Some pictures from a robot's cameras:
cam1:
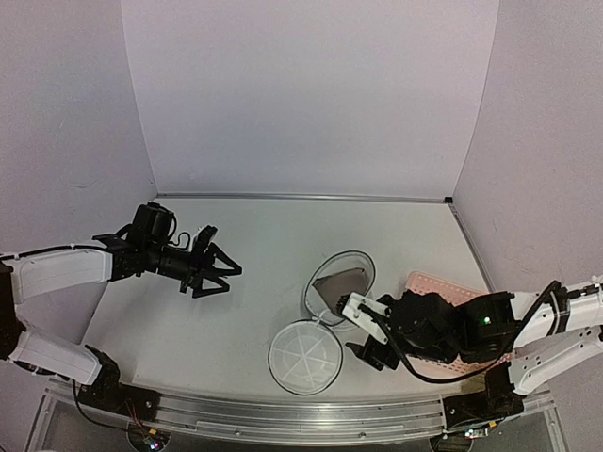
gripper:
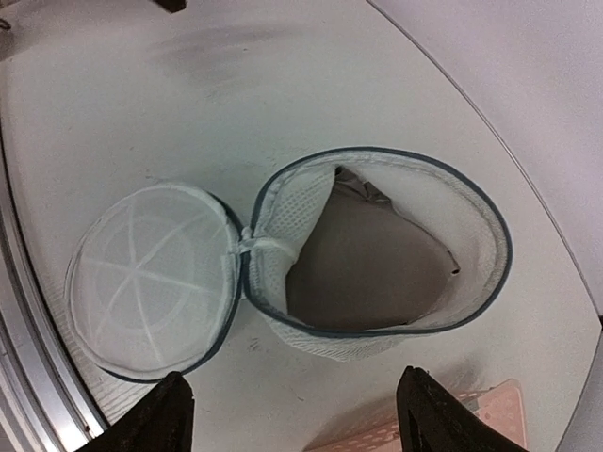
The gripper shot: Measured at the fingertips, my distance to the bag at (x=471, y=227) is 18.5 centimeters.
